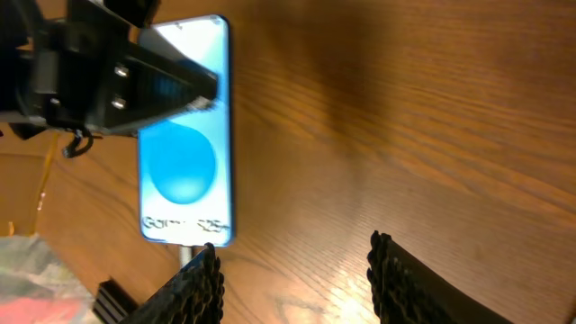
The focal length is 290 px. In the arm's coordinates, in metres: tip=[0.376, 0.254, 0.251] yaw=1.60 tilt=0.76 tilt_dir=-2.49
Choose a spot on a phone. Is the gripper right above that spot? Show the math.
Phone: pixel (184, 144)
Where the gripper would land: (400, 227)
Offset right in the picture ≈ -0.109 m
Offset up in the picture ≈ 0.063 m
Picture right, in the arm's axes = (cos(yaw), sin(yaw)) = (cos(1.60), sin(1.60)) = (-0.029, 1.000)
Picture up, in the arm's axes = (-sin(yaw), cos(yaw)) = (-1.000, -0.029)
Move = offset right × picture right + offset up × picture up = -0.109 × (-0.029, 1.000) + 0.063 × (-1.000, -0.029) = (-0.060, -0.111) m
Goal = tip + move = (0.376, 0.254) + (-0.060, -0.111) = (0.316, 0.143) m
Distance to move = √((-0.060)² + (-0.111)²) = 0.126 m
Lined up (within 0.02 m)? 0.126 ≥ 0.02, so no
